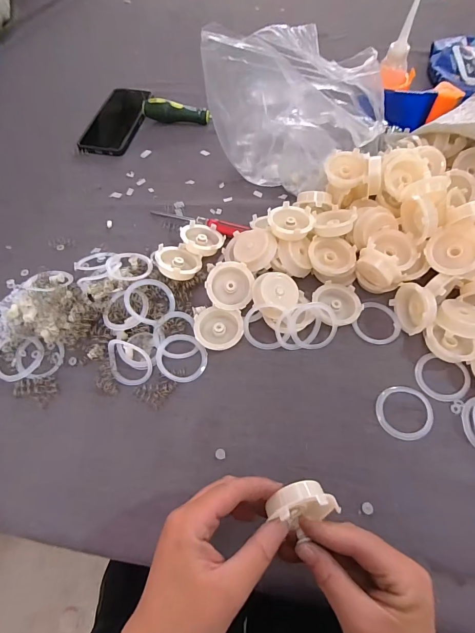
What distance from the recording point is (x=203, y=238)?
0.423m

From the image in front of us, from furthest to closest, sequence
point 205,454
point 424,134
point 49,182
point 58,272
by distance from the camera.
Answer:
point 49,182
point 424,134
point 58,272
point 205,454

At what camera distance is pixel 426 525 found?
0.956 feet

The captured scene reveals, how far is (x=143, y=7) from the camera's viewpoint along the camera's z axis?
810 millimetres

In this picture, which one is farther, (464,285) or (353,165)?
(353,165)

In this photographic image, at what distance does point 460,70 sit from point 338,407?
2.169 ft

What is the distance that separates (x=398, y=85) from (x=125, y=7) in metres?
0.704

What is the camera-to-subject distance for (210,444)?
1.066 feet

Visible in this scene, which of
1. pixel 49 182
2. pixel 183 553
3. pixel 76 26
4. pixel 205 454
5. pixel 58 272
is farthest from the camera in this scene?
pixel 76 26

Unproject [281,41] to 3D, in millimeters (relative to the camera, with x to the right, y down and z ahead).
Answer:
(48, -301, 366)

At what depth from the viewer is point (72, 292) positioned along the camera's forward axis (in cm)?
38.5

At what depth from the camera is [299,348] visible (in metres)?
0.367

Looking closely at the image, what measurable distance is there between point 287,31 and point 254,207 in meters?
0.195

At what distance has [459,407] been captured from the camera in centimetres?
33.3

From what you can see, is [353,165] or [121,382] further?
[353,165]

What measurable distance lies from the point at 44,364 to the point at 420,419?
1.298 ft

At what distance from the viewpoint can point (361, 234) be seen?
39.3 cm

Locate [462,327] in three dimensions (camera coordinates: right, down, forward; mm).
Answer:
(236, 11, 351)

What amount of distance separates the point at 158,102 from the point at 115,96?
0.097 meters

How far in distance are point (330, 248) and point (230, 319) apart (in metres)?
0.147

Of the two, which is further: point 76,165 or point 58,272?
point 76,165

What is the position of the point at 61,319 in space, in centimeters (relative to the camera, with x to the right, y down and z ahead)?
(-19.7, 0.4, 37.4)

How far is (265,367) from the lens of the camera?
36.1 centimetres
